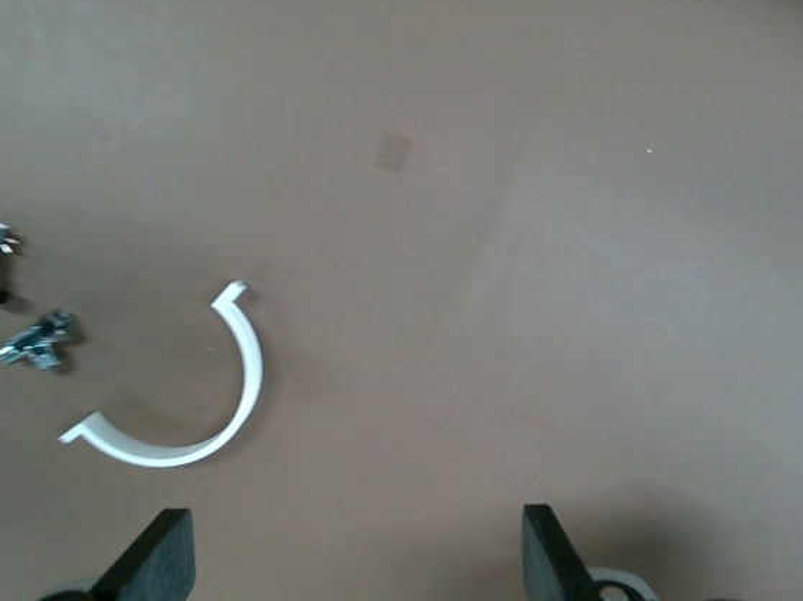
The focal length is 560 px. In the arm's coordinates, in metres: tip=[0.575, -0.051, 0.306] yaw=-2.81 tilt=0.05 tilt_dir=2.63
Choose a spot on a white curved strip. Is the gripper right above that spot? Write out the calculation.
White curved strip: at (95, 430)
Where the gripper would land: (371, 335)
Error right in the picture ≈ -0.231 m
Error up in the picture ≈ -0.072 m
Picture right, in the arm's axes = (cos(yaw), sin(yaw)) = (cos(-2.81), sin(-2.81)) = (-0.946, -0.326)
Picture up, in the arm's axes = (-sin(yaw), cos(yaw)) = (0.326, -0.946)
Move = error right * picture right + error up * picture up = -0.231 * (-0.946, -0.326) + (-0.072) * (0.326, -0.946) = (0.195, 0.143) m
New position = tip + move = (0.575, -0.051) + (0.195, 0.143) = (0.770, 0.092) m
Length of the move = sqrt(0.195^2 + 0.143^2) = 0.242 m
Lined up (within 0.02 m)? 0.242 >= 0.02, so no
